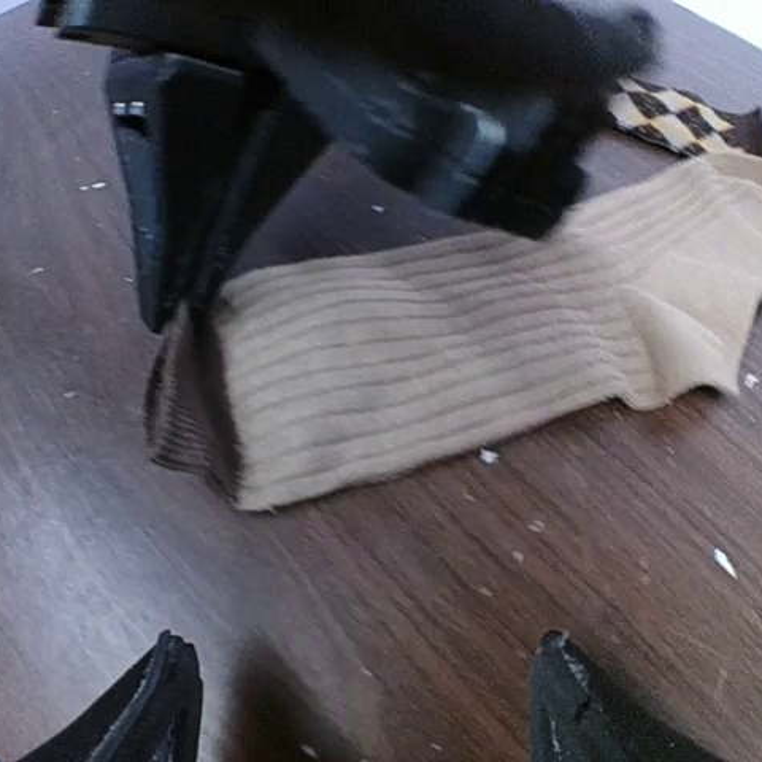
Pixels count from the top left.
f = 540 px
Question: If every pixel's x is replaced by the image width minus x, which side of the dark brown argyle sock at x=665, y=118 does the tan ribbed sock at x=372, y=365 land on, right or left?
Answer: right

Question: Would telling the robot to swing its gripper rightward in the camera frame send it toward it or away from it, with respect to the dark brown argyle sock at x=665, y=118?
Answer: toward it

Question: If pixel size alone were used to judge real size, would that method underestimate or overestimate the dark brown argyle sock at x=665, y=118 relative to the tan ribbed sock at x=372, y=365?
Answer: underestimate

